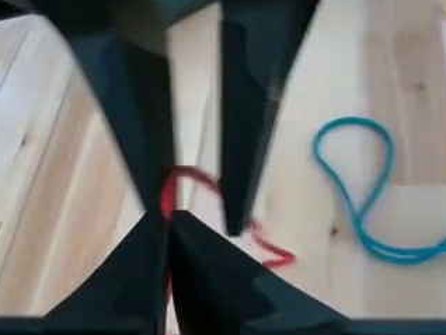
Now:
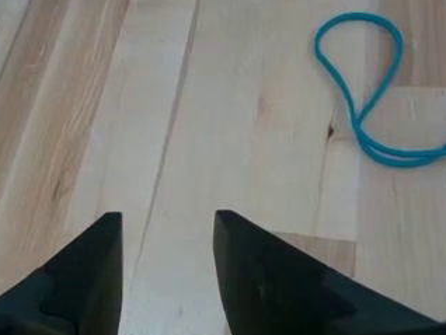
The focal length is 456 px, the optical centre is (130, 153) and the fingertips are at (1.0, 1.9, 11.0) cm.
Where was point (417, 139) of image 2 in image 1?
[415, 237]
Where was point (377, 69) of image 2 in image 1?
[373, 170]
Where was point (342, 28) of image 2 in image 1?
[338, 131]
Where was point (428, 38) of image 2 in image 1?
[417, 139]
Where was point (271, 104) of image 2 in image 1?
[276, 205]
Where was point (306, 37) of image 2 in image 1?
[305, 140]
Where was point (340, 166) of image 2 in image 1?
[344, 265]
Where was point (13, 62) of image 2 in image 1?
[44, 170]
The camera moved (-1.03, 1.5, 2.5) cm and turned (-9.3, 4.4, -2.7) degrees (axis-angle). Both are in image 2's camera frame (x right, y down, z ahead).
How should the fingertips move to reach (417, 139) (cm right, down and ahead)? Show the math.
In image 1: (415, 237)
Lens distortion: small
Corrected for the turn = (415, 237) rotated by (9.3, -4.4, 2.7) degrees = (362, 172)
Shift in x = 362 - 417 = -55 px
Pixels from centre = 362 - 130 = 232 px
Depth = (focal length × move right - pixels from centre × move ahead) / shift = (456 × (-1.03) - 232 × 2.5) / (-55) = (-469.68 - 580) / (-55) = -1049.68 / (-55) = 19.1 cm
Right of the camera = (x - centre x) × depth / focal length = (417 - 130) × 19.1 / 456 = 12.0 cm
Down from the camera = (y - centre y) × depth / focal length = (139 - 153) × 19.1 / 456 = -0.6 cm
From the fingertips = (right, down, depth) - fingertips = (12.0, -0.6, 19.1) - (1.0, 1.9, 11.0) = (11.0, -2.5, 8.1) cm
Is that point where the fingertips would close? no
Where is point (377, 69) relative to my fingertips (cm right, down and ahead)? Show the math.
In image 1: (373, 170)
Lens distortion: small
Corrected for the turn = (373, 170) rotated by (9.3, -4.4, 2.7) degrees = (331, 107)
Shift in x = 331 - 377 = -46 px
Pixels from centre = 331 - 130 = 201 px
Depth = (focal length × move right - pixels from centre × move ahead) / shift = (456 × (-1.03) - 201 × 2.5) / (-46) = (-469.68 - 502.5) / (-46) = -972.18 / (-46) = 21.1 cm
Right of the camera = (x - centre x) × depth / focal length = (377 - 130) × 21.1 / 456 = 11.4 cm
Down from the camera = (y - centre y) × depth / focal length = (69 - 153) × 21.1 / 456 = -3.9 cm
From the fingertips = (right, down, depth) - fingertips = (11.4, -3.9, 21.1) - (1.0, 1.9, 11.0) = (10.4, -5.8, 10.1) cm
Is that point where the fingertips would close? no
